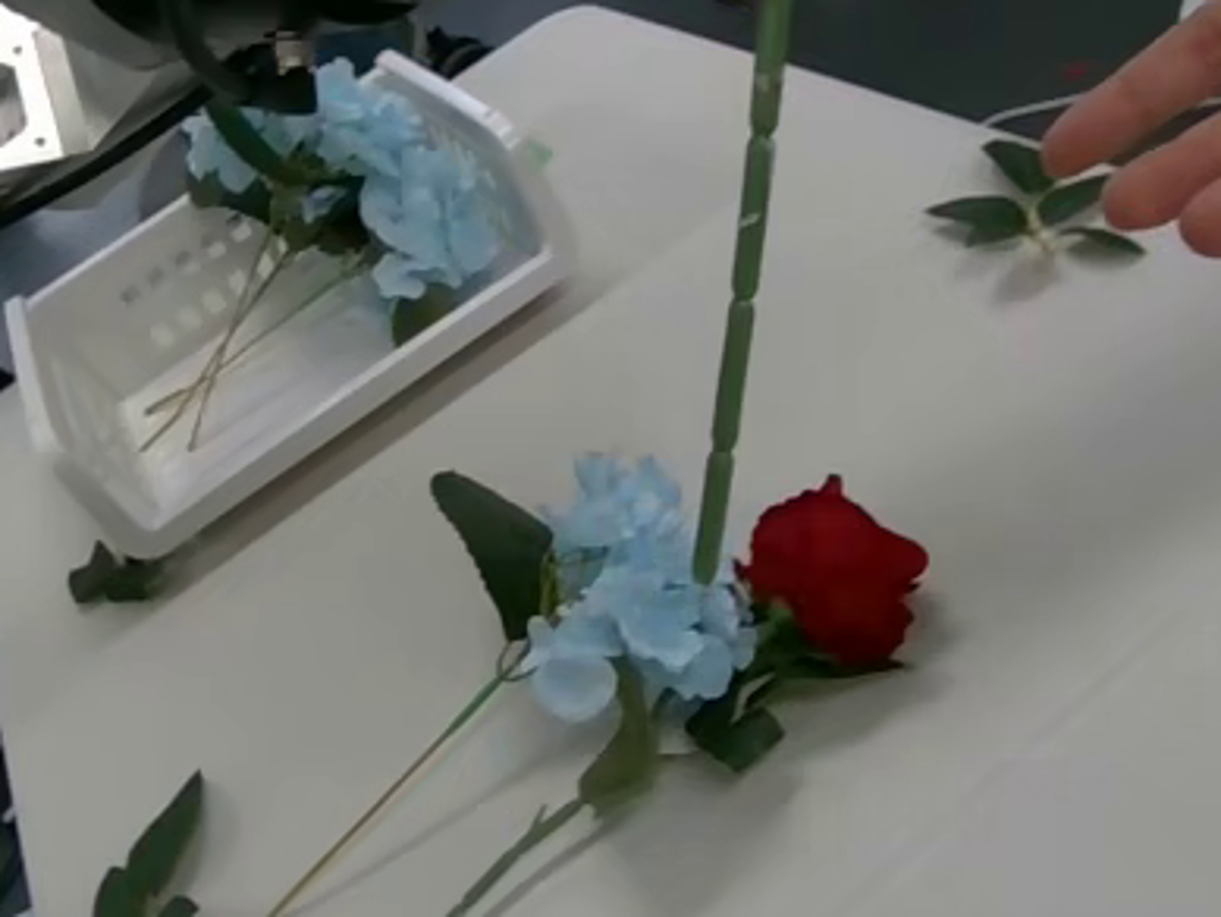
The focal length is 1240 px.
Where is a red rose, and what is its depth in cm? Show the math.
Location: (849, 585)
Endpoints: (765, 511), (906, 631)
Apparent size = sqrt((906 - 765)**2 + (631 - 511)**2) = 185 px
Real size ~ 7.9 cm
Distance from the camera = focal length * real size / apparent size = 1240 * 7.9 / 185 = 53.0 cm
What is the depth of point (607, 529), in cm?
51.3
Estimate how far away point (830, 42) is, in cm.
245.8
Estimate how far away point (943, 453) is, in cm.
61.2
